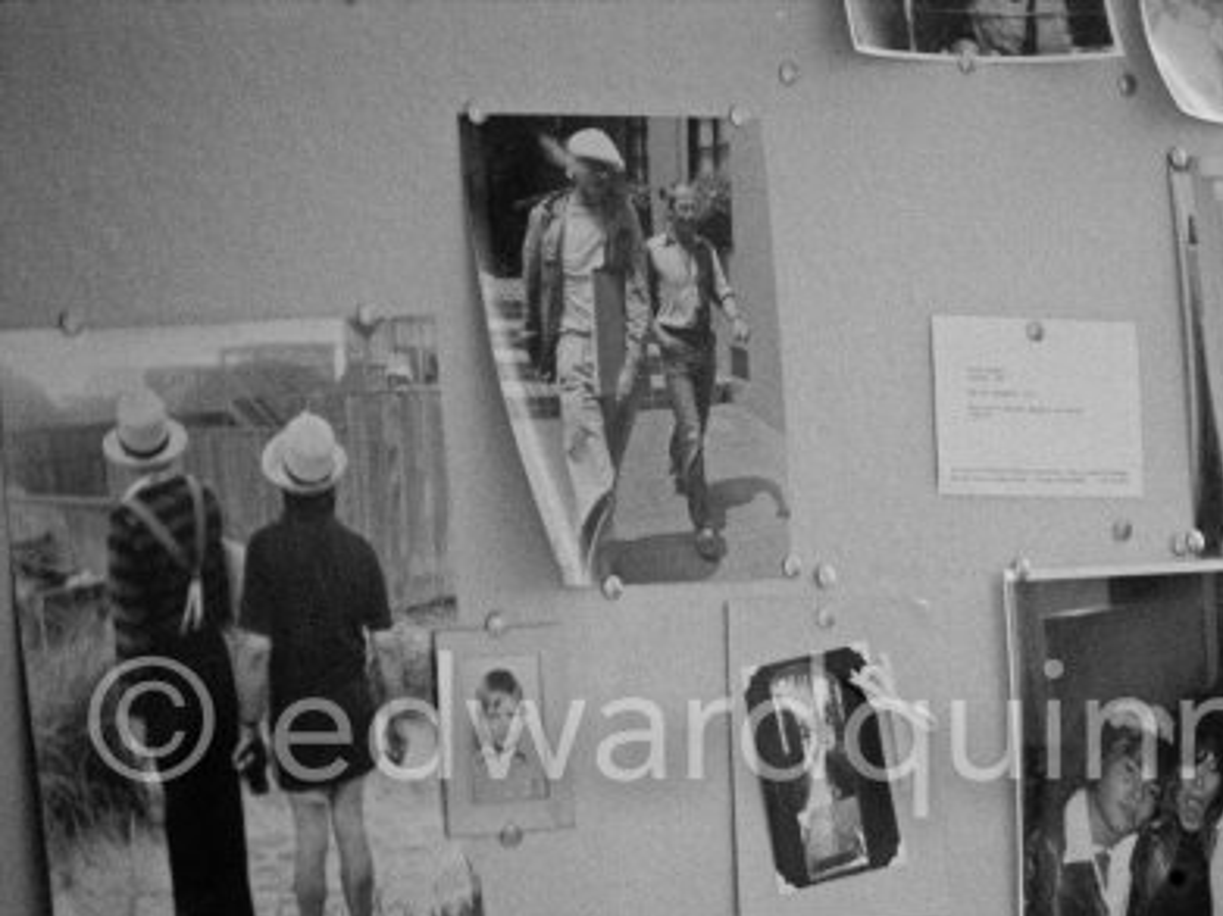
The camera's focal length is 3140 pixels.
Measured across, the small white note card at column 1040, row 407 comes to 0.13 metres.
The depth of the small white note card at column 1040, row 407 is 1.86 metres.
